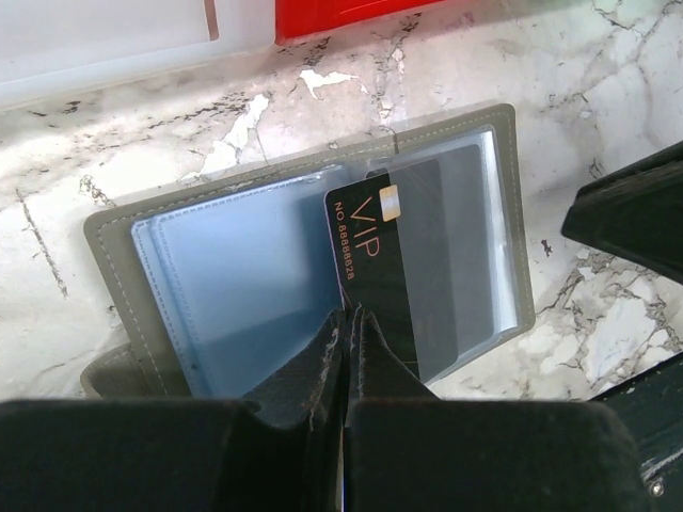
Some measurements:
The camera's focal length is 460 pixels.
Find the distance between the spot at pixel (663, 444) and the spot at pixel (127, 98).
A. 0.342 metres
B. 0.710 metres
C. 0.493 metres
A
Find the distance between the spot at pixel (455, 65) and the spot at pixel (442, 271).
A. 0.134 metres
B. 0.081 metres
B
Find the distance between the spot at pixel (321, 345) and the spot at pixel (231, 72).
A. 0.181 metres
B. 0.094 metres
B
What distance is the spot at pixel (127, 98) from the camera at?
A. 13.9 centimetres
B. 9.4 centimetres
A
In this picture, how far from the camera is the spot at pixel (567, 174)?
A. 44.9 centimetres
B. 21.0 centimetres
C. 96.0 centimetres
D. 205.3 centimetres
B
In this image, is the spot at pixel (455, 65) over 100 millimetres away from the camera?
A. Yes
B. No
A
